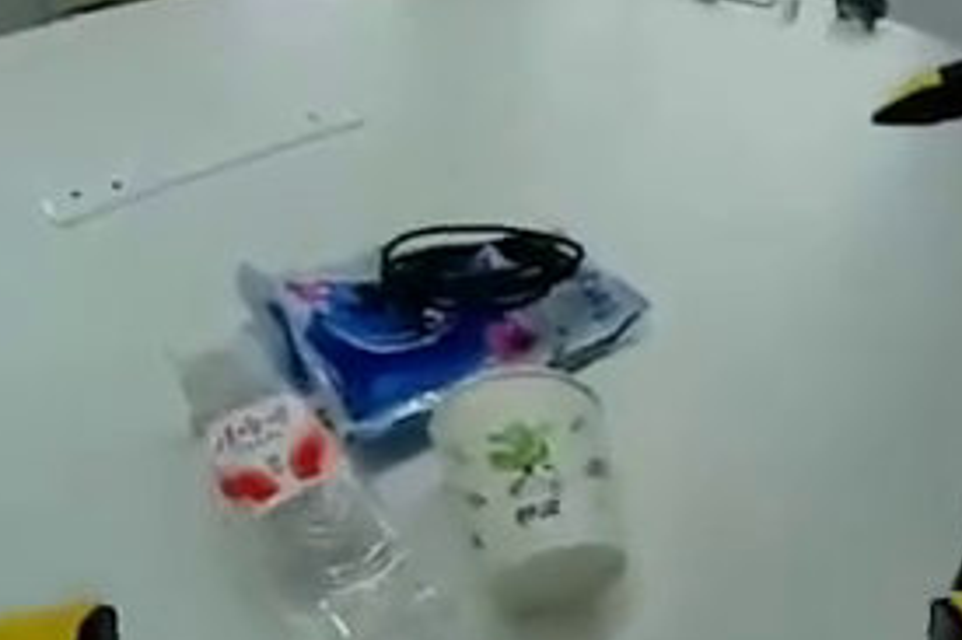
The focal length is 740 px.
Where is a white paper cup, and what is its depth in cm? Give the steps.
Location: (522, 445)
Edge pixels: (507, 368), (550, 606)
Span in the image = √((550 − 507)² + (606 − 368)²) = 242 px
Actual span ≈ 9.7 cm
Depth = focal length × actual span ÷ span in the image = 740 × 9.7 ÷ 242 = 29.7 cm
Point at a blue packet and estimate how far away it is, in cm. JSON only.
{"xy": [376, 365], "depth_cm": 35.2}
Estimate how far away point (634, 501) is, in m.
0.34
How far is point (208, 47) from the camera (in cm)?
79.2
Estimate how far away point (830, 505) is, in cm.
34.4
